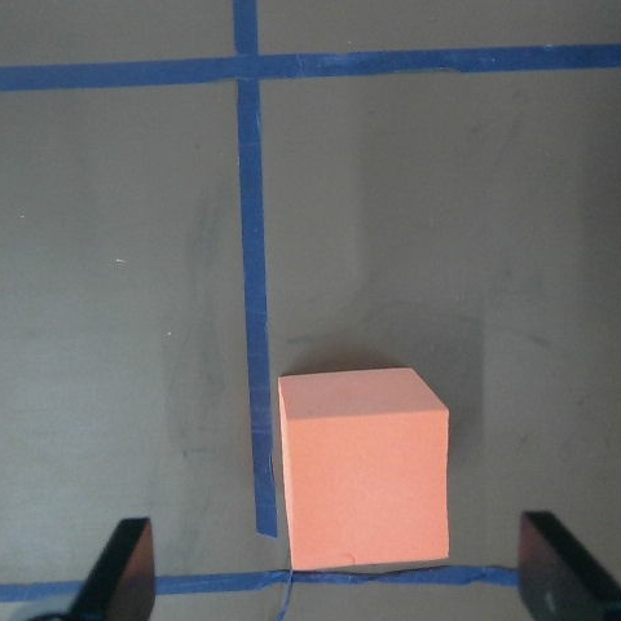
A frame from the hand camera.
**Question:** Without any mirroring error, which side of the gripper does the blue tape grid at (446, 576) show up on in the camera image, right or left?
**Answer:** Right.

**Question:** Would lifting the blue tape grid straight up in the picture leave it on the left side of the image?
**Answer:** No.

**Question:** If you scatter-plot the objects' pixel coordinates on matplotlib's default y-up axes without inverting them, which of the orange block at (364, 432) or the blue tape grid is plotted higher?
**Answer:** The blue tape grid.

